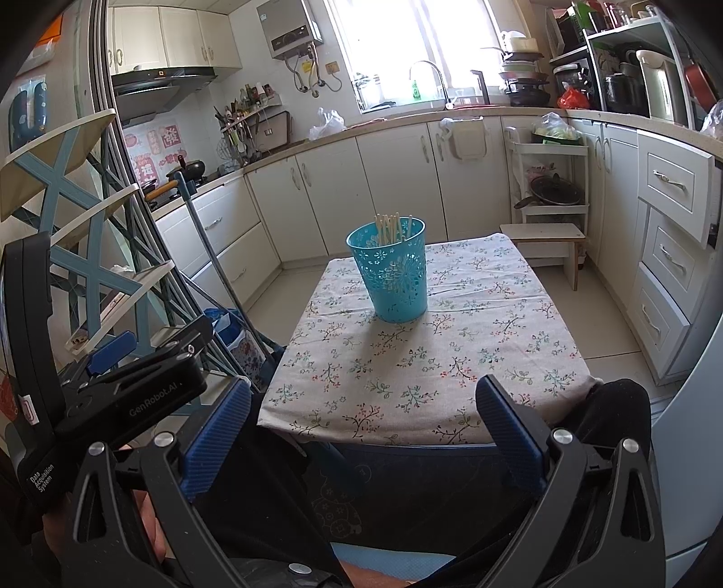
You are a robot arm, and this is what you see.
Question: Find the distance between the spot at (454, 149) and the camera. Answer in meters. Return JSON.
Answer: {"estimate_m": 1.149}

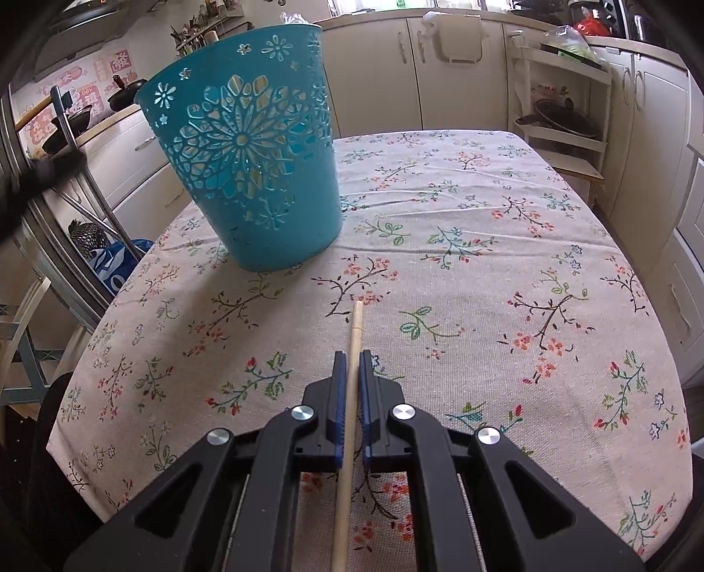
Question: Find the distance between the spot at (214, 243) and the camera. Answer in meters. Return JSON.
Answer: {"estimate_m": 0.242}

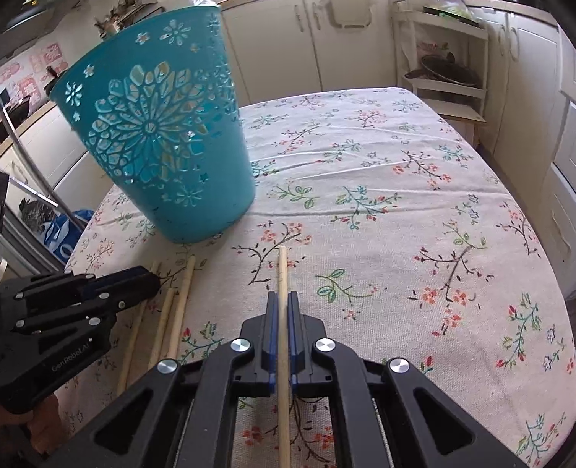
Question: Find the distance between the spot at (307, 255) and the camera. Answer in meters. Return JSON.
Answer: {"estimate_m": 0.149}

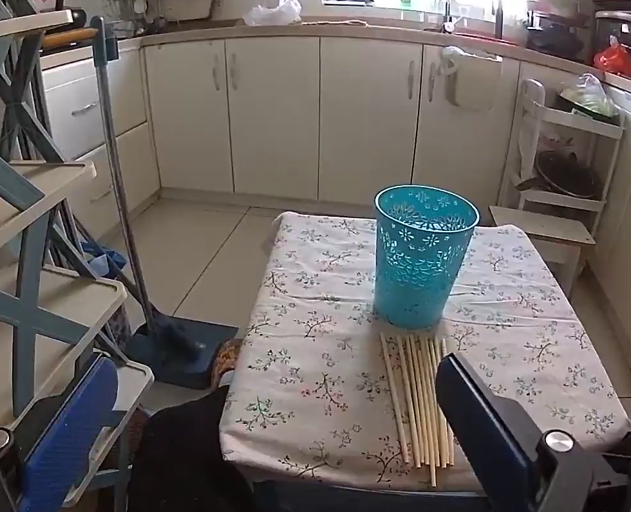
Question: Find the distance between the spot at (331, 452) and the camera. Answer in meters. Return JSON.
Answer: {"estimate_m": 0.360}

